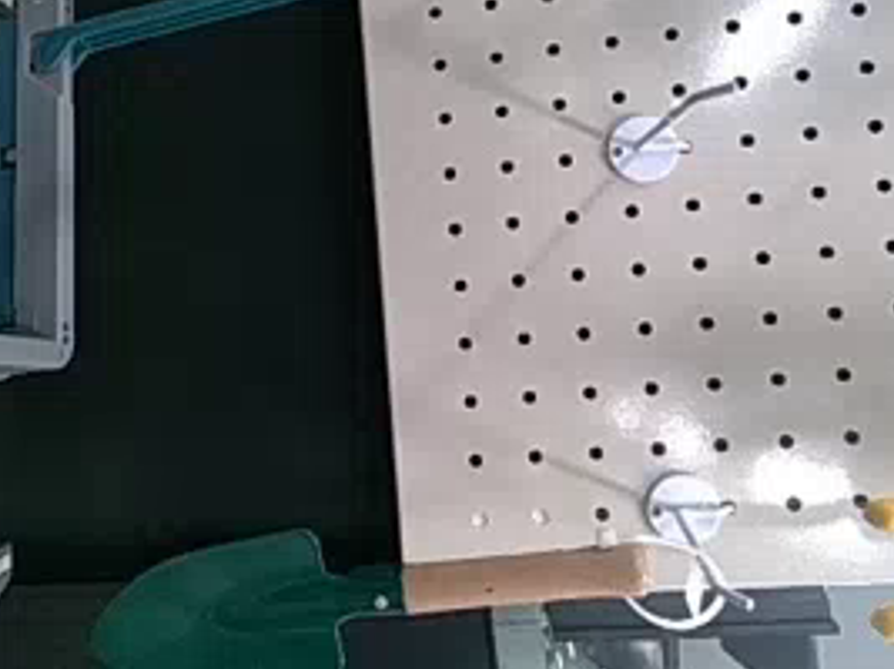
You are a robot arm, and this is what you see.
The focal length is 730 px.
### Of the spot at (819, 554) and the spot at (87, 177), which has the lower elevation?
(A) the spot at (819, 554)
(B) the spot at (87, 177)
B

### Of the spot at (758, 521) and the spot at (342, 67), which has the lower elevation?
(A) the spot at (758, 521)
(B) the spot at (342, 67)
B

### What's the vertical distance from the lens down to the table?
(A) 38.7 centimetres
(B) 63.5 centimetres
A

